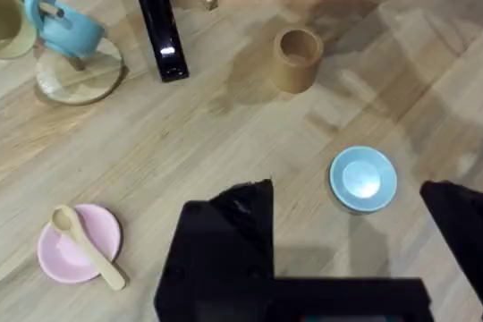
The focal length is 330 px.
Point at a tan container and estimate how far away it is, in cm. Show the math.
Pixel: (299, 46)
Opposite edges: (293, 92), (301, 27)
Apparent size = √((301 - 293)² + (92 - 27)²) = 65 px
True size ≈ 7.6 cm
Distance from the camera = focal length × true size / apparent size = 330 × 7.6 / 65 = 38.6 cm
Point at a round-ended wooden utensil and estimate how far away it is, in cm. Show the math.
Pixel: (64, 220)
Opposite edges: (55, 209), (126, 283)
Apparent size = √((126 - 55)² + (283 - 209)²) = 103 px
True size ≈ 10.8 cm
Distance from the camera = focal length × true size / apparent size = 330 × 10.8 / 103 = 34.6 cm
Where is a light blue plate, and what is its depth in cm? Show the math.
Pixel: (362, 171)
Opposite edges: (329, 179), (396, 179)
Apparent size = 396 - 329 = 67 px
True size ≈ 8.0 cm
Distance from the camera = focal length × true size / apparent size = 330 × 8.0 / 67 = 39.4 cm
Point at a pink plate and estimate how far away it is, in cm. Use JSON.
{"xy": [64, 263], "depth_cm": 32.8}
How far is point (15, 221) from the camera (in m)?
0.343
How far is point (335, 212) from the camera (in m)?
0.374
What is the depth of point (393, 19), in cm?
47.5
